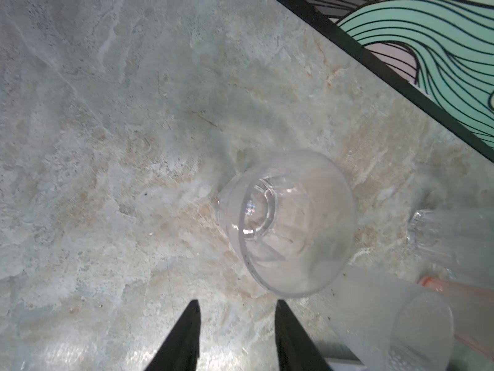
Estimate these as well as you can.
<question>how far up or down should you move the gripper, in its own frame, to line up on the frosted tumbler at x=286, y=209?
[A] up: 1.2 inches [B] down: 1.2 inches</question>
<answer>B</answer>
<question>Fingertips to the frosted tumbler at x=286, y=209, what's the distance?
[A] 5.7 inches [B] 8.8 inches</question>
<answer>A</answer>
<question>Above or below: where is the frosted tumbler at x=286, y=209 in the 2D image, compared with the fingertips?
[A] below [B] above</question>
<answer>B</answer>
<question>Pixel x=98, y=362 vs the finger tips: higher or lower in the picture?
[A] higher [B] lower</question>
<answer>B</answer>
